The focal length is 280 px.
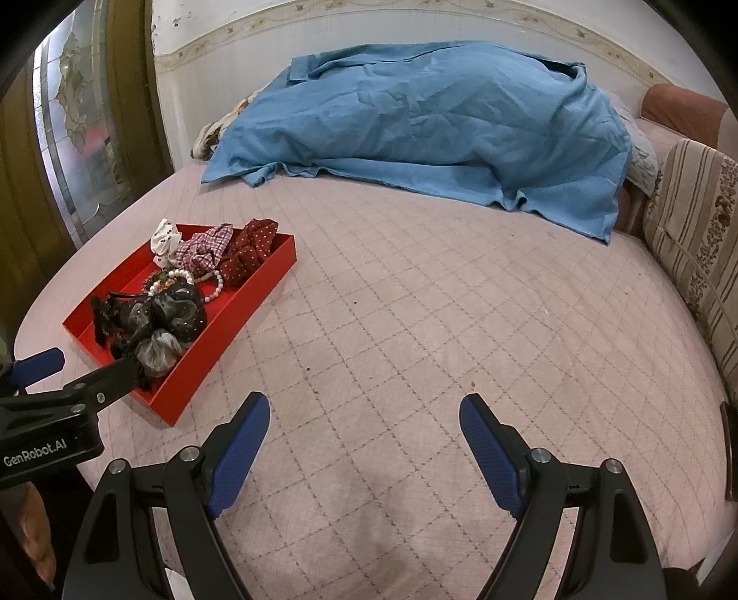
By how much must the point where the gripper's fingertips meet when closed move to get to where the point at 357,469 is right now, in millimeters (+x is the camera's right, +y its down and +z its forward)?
(-6, 61, 35)

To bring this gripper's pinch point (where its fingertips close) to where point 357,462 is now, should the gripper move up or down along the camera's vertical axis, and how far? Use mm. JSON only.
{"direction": "down", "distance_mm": 57}

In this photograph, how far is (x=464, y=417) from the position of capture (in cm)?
10.5

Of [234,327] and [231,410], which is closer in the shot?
[231,410]

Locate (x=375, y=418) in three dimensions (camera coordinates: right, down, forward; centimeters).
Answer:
(0.8, 7.1, 19.2)

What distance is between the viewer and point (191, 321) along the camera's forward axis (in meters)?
0.203

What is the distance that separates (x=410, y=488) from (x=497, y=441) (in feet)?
0.342

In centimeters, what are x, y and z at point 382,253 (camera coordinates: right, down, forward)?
(2.2, -7.9, 33.9)

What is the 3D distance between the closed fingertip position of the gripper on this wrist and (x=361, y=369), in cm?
9.5

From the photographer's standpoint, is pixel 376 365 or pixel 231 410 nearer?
pixel 231 410

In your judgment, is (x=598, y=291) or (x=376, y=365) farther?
(x=598, y=291)

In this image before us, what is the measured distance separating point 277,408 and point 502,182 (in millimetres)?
561

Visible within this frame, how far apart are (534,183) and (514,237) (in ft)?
0.694

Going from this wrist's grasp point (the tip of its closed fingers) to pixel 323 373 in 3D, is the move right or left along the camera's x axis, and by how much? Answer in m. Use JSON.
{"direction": "left", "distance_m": 0.034}

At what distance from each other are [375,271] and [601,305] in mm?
301

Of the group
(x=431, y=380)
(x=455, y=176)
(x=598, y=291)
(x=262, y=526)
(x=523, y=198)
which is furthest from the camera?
(x=455, y=176)

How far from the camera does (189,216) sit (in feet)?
1.451

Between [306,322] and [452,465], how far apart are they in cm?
17.5

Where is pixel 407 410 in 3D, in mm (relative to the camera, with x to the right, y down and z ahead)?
(32, 67, 197)

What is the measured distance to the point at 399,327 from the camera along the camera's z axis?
10.10 inches

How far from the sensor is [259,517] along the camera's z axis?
0.453 feet

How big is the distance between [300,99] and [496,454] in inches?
31.40

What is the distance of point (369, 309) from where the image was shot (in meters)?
0.272

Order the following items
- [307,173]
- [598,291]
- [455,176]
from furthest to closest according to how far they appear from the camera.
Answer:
1. [307,173]
2. [455,176]
3. [598,291]

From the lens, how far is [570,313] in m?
0.265

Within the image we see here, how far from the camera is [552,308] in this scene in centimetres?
27.1

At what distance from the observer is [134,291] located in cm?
28.4
